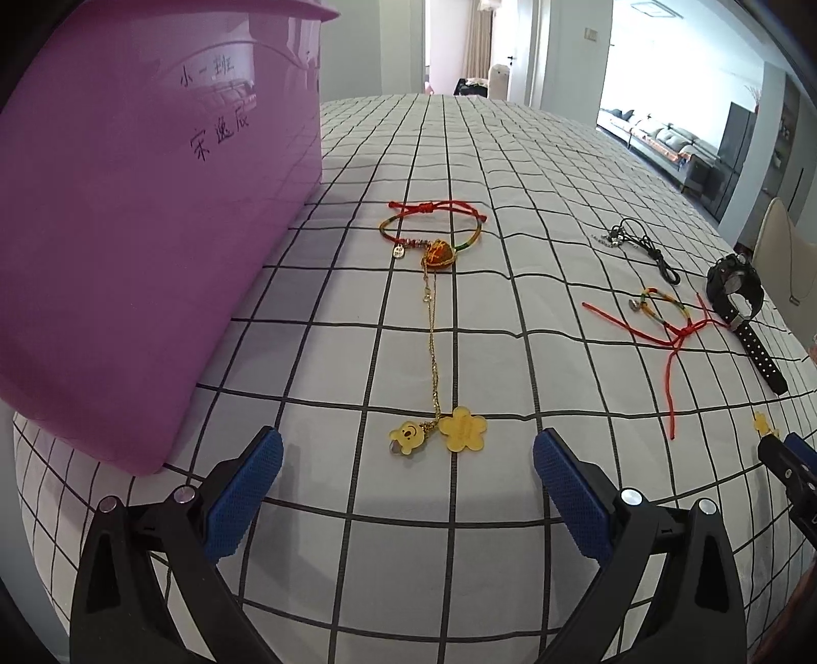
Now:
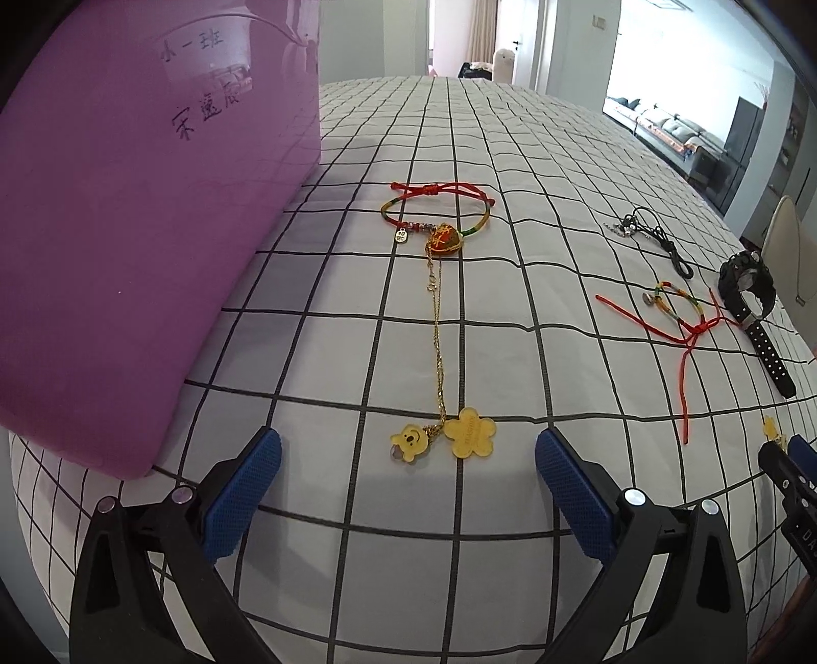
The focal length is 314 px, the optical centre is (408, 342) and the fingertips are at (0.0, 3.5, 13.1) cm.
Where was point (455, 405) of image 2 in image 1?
[449, 405]
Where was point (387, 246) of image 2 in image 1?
[385, 261]
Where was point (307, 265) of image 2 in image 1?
[311, 279]
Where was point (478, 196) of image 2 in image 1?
[471, 213]
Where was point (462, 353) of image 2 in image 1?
[455, 358]
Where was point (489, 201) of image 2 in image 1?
[481, 217]
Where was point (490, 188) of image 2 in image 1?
[483, 204]
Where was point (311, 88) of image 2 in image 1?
[312, 109]
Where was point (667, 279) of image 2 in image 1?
[653, 286]
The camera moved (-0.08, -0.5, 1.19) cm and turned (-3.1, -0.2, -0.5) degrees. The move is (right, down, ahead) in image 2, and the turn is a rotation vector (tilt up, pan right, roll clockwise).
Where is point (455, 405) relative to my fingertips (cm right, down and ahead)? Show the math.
Same point in image 1: (449, 405)
Lens distortion: small
Without the rotation = (449, 405) rotated by (3.1, 0.2, 0.5) degrees = (449, 388)
Shift in y = 388 − 405 = -17 px
Pixels from centre = 388 − 342 = 46 px
Depth = (focal length × move down − pixels from centre × move ahead) / shift = (314 × (-0.5) − 46 × 1.19) / (-17) = (-157 − 54.74) / (-17) = -211.74 / (-17) = 12.5 cm
Right of the camera = (x − centre x) × depth / focal length = (455 − 408) × 12.5 / 314 = 1.9 cm
Down from the camera = (y − centre y) × depth / focal length = (405 − 342) × 12.5 / 314 = 2.5 cm
Offset = (right, down, depth) − fingertips = (1.9, 2.5, 12.5) − (0.0, 3.5, 13.1) = (1.9, -1.0, -0.6) cm
Is that point where the fingertips would close? maybe
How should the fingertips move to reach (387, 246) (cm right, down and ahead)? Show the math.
Same point in image 1: (385, 261)
Lens distortion: small
Without the rotation = (385, 261) rotated by (3.1, 0.2, 0.5) degrees = (387, 242)
Shift in y = 242 − 246 = -4 px, too small to triangulate
Depth ≈ 17.8 cm
Right of the camera ≈ -1.3 cm
Down from the camera ≈ -5.6 cm
Offset = (right, down, depth) − fingertips = (-1.3, -5.6, 17.8) − (0.0, 3.5, 13.1) = (-1.3, -9.1, 4.7) cm
Is that point where the fingertips would close? no
